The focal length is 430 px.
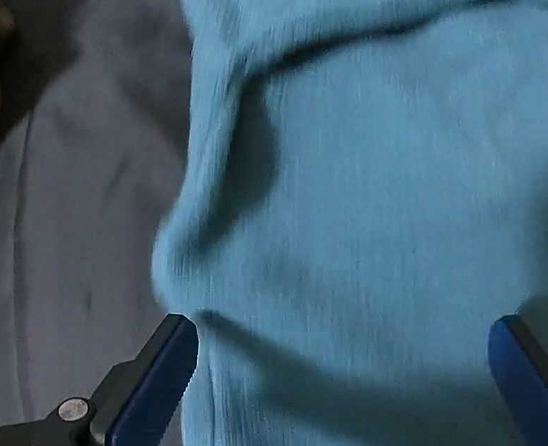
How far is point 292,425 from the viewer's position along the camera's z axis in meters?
0.132

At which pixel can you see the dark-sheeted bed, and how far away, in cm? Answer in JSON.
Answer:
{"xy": [83, 119], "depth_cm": 20.0}

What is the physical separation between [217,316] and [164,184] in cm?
6.3

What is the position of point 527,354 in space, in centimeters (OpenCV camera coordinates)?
(5.8, 3.2, 8.5)

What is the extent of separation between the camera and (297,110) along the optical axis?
175 mm

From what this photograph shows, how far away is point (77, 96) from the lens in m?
0.207

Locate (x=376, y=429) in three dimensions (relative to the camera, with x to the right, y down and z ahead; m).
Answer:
(0.032, 0.069, 0.129)

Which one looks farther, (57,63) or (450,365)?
(57,63)

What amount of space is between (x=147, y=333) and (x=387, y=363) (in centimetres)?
9.0

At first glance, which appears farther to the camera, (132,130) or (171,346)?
(132,130)

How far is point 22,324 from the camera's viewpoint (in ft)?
0.559

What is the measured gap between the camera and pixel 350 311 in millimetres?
146

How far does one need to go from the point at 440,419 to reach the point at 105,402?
10.6cm

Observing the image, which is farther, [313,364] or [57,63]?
[57,63]

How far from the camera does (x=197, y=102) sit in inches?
6.81

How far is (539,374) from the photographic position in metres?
0.077

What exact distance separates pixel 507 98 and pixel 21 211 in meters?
0.233

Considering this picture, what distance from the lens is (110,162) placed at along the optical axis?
187mm
